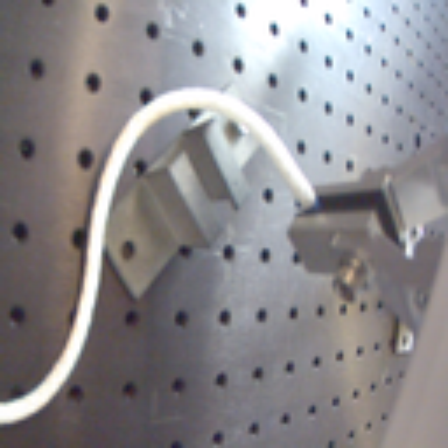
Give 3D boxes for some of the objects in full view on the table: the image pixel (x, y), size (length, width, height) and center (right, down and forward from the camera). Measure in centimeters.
1. grey metal bracket: [180, 197], [8.3, 3.4, 2.8], [-1.1, -1.2, 15.6] cm

